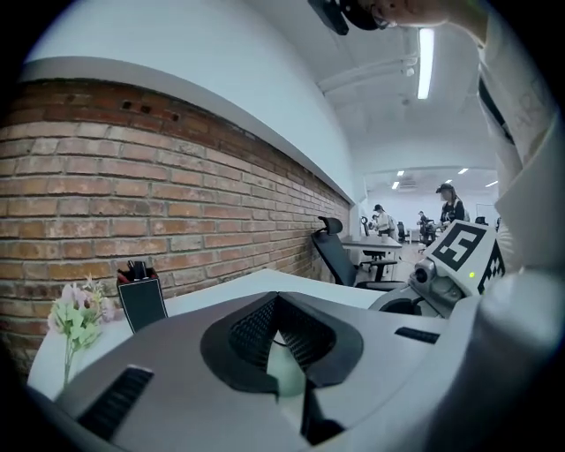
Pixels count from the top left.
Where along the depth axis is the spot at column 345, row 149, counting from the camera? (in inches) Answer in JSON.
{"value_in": 85.1}
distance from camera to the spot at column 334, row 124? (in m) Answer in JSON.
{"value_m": 1.647}
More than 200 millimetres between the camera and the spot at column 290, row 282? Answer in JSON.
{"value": true}
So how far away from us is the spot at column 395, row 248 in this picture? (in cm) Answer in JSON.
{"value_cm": 117.8}
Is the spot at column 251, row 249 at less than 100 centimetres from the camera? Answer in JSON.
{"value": true}
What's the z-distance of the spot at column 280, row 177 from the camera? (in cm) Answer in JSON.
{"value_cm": 84.4}
